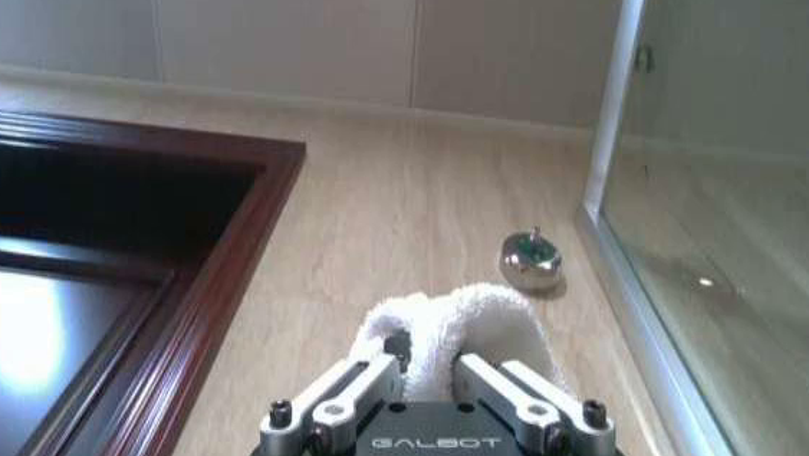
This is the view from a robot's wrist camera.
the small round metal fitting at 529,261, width about 8.8 cm
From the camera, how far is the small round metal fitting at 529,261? about 67.2 cm
